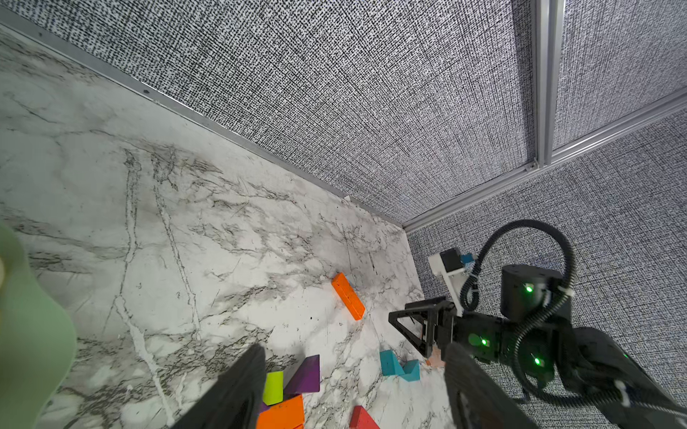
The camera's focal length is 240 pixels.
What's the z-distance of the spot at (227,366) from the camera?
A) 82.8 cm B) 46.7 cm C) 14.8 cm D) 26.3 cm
D
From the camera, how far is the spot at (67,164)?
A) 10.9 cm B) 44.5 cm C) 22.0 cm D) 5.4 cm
C
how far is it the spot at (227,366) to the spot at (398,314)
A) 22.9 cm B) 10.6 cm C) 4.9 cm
A
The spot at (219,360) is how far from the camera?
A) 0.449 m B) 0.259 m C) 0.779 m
B
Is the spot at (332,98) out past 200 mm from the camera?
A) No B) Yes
B
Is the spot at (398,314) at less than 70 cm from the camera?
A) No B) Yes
B
